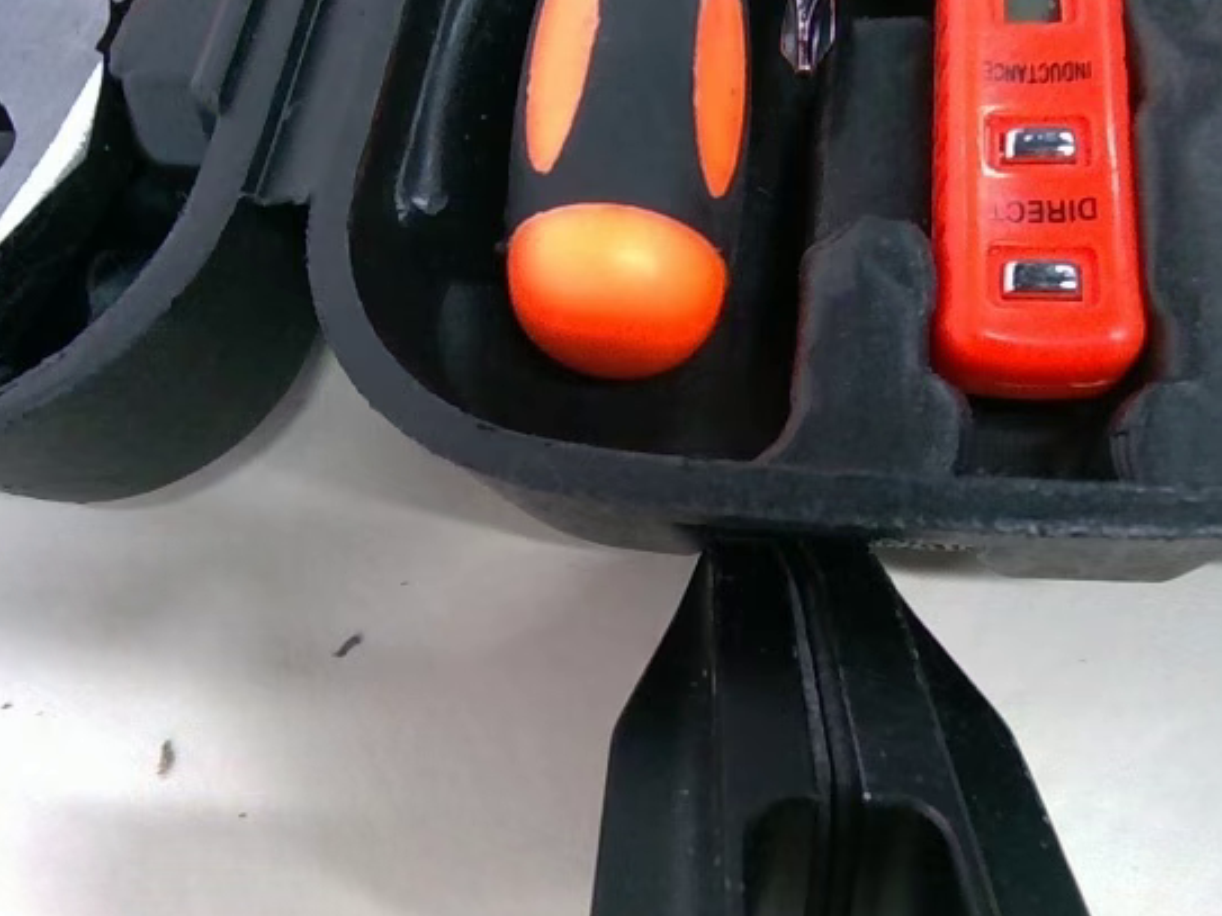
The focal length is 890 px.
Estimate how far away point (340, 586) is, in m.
0.12
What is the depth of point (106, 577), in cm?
11.9
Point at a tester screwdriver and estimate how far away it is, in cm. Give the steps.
Location: (1034, 176)
Edge pixels: (932, 182), (1134, 179)
Size in pixels = sqrt((1134 - 932)^2 + (182 - 179)^2) = 202 px
Actual size: about 2.2 cm
Depth = focal length * actual size / size in pixels = 890 * 2.2 / 202 = 9.7 cm
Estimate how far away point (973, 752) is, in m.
0.06
